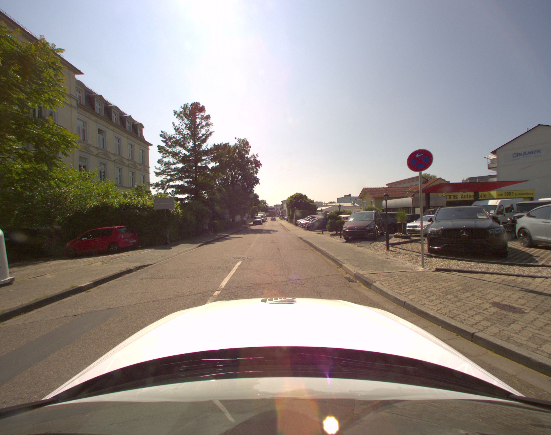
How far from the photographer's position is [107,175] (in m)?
24.1

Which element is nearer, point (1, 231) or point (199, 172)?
point (1, 231)

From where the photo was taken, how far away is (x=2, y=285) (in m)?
4.96

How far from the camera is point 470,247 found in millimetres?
6666

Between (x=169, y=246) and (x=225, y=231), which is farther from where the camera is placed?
(x=225, y=231)

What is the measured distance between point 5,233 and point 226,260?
5575 millimetres

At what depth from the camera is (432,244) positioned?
7303mm

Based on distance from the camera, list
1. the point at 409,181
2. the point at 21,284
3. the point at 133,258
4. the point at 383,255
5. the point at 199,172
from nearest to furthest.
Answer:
the point at 21,284 → the point at 383,255 → the point at 133,258 → the point at 199,172 → the point at 409,181

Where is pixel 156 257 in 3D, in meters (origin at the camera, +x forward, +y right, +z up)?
(8.98, -5.00, -1.65)

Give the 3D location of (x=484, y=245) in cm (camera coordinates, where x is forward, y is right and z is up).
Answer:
(643, 627, -83)

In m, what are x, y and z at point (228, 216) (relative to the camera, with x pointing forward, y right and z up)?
(30.46, -6.72, 0.15)

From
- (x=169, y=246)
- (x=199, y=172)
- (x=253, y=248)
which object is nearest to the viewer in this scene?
(x=253, y=248)

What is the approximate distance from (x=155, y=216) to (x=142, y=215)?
2.53ft

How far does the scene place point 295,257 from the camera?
27.0 ft

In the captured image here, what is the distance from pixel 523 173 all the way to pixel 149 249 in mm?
57335

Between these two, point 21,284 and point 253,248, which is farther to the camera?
point 253,248

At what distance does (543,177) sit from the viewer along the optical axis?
35.7 metres

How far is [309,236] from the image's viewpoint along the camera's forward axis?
688 inches

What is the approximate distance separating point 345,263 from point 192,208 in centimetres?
1643

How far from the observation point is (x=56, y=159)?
10.7 meters

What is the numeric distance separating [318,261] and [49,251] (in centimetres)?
1694

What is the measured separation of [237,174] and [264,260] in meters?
26.1

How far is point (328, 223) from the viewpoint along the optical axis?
666 inches
